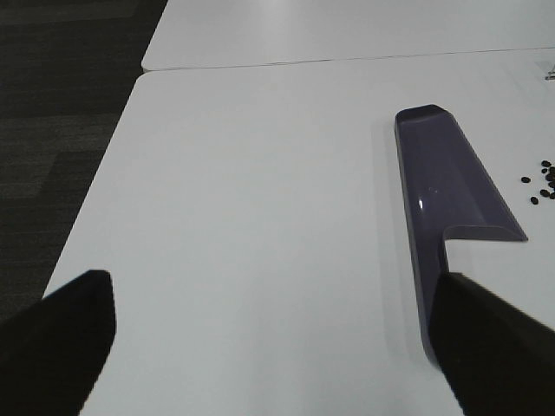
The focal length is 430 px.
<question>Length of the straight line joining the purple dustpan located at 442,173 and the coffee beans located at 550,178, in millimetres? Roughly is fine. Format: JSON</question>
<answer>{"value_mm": 114}</answer>
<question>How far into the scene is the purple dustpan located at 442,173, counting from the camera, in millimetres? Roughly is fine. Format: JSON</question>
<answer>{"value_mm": 468}</answer>
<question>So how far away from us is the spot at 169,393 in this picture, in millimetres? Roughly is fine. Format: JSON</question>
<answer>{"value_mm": 352}</answer>
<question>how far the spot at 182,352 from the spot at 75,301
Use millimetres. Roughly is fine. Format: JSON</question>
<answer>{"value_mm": 301}</answer>
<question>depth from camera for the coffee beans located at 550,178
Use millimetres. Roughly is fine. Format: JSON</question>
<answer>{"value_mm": 465}</answer>
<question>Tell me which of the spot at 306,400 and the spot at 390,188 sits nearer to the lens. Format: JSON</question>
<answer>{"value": "spot at 306,400"}</answer>
